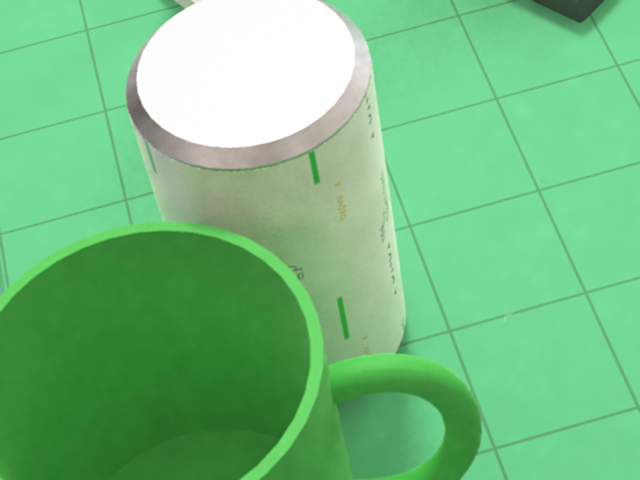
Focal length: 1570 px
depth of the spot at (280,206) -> Around 40.9 centimeters
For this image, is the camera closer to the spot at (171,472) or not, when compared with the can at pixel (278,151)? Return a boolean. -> False
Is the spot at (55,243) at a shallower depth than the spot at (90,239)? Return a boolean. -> False
